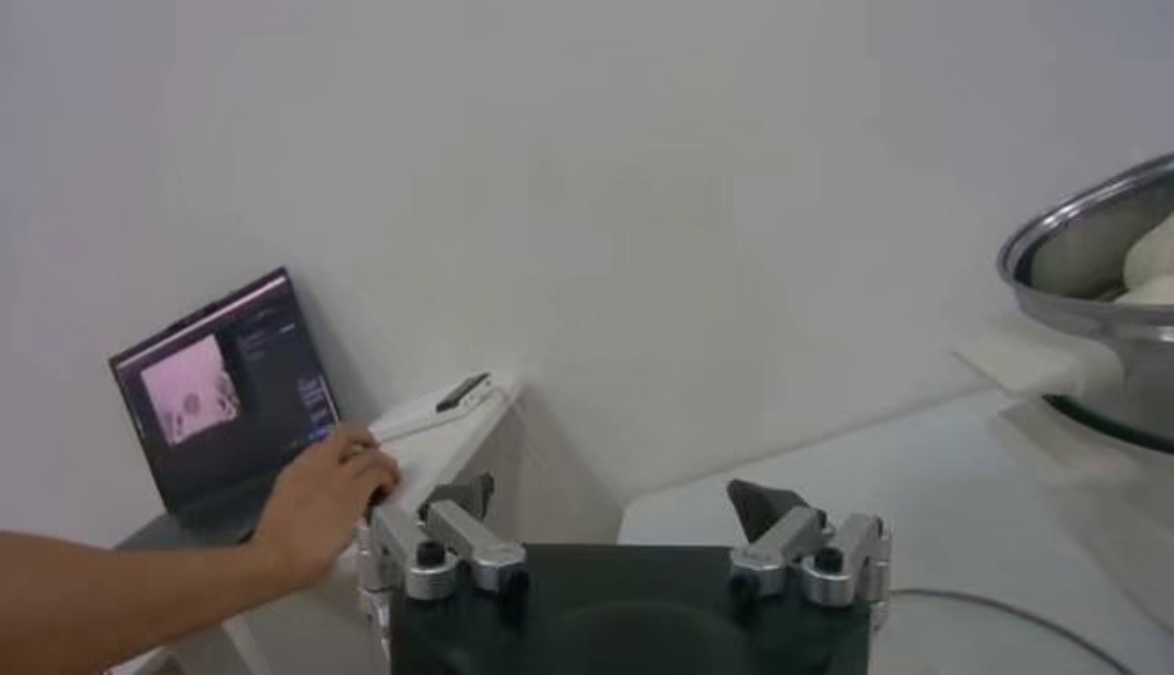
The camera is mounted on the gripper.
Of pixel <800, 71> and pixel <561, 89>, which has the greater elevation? pixel <561, 89>
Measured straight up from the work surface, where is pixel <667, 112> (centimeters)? 40.4
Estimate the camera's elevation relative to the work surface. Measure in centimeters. 37.1
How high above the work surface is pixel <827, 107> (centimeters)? 33.8
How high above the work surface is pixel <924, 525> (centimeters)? 0.0
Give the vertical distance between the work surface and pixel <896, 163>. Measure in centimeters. 26.0
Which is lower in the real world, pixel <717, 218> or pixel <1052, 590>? pixel <1052, 590>
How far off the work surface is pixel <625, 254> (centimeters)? 28.7
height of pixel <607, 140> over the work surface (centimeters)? 40.7
